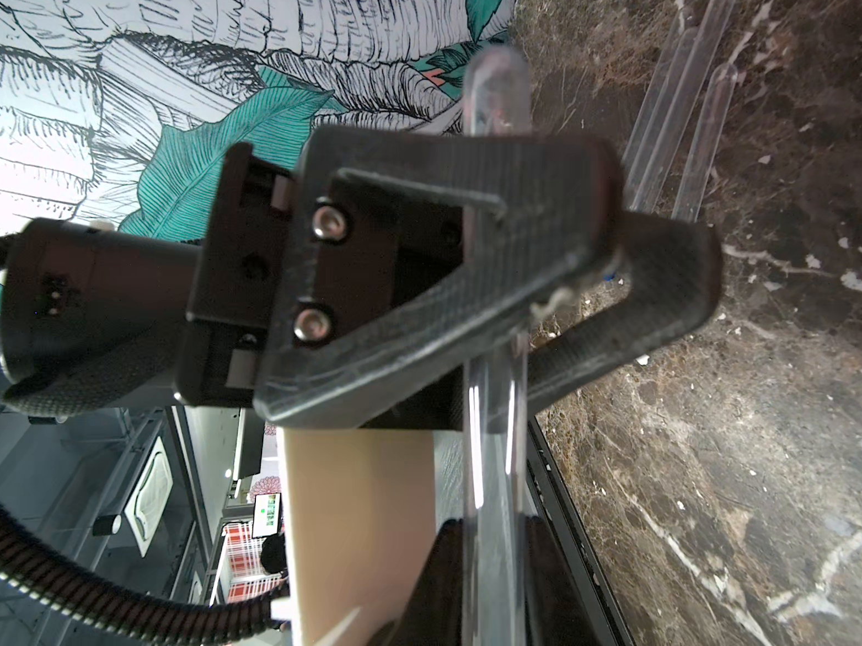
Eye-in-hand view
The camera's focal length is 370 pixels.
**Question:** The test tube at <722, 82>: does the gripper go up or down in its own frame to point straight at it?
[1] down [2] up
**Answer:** 2

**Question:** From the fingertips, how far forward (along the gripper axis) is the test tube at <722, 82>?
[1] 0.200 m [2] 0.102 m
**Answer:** 1

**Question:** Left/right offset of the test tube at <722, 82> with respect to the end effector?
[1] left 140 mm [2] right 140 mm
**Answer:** 2

